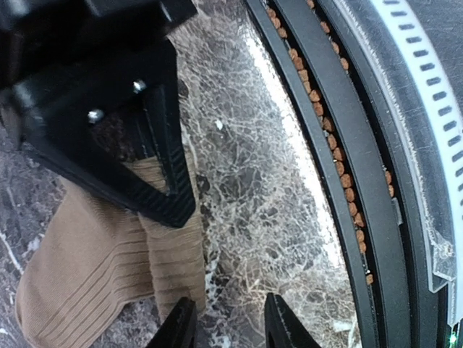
**Is the ribbed fabric located at (102, 259) found on the right side of the jaws from the camera's view? Answer in JSON.**
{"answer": false}

**Along the tool's pointing axis, how far past the tip is the ribbed fabric located at (102, 259), in inches? Answer in JSON.**
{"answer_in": 1.5}

